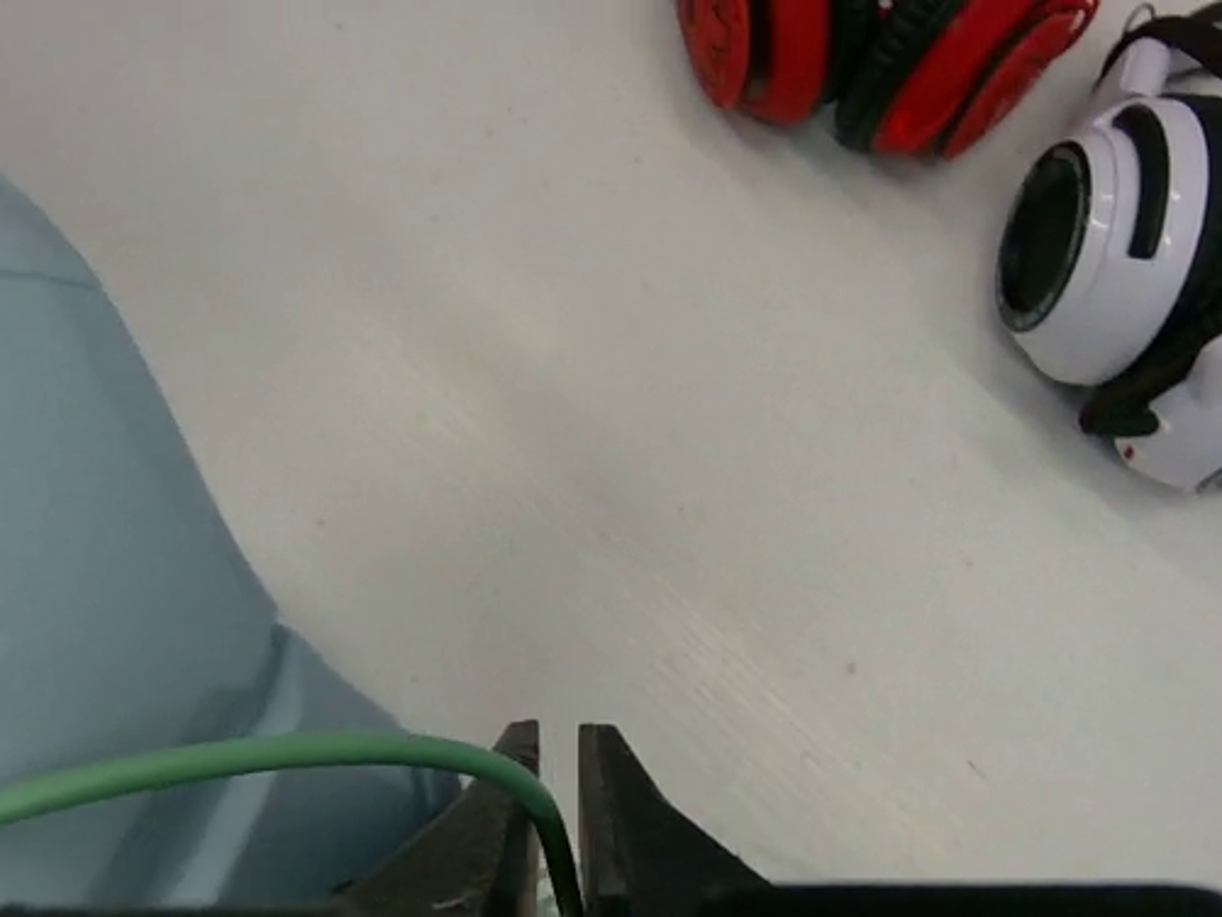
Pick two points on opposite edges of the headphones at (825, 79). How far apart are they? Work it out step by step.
Actual size ≈ 12.3 cm
Endpoints: (698, 79), (1035, 79)
Size in pixels = 1035 - 698 = 337 px
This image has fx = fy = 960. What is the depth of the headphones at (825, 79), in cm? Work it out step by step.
Depth = focal length * actual size / size in pixels = 960 * 12.3 / 337 = 35.0 cm
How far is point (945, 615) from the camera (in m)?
0.380
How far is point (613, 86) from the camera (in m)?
0.411
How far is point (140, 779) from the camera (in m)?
0.092
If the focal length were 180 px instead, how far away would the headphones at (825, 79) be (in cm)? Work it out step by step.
Depth = focal length * actual size / size in pixels = 180 * 12.3 / 337 = 6.6 cm
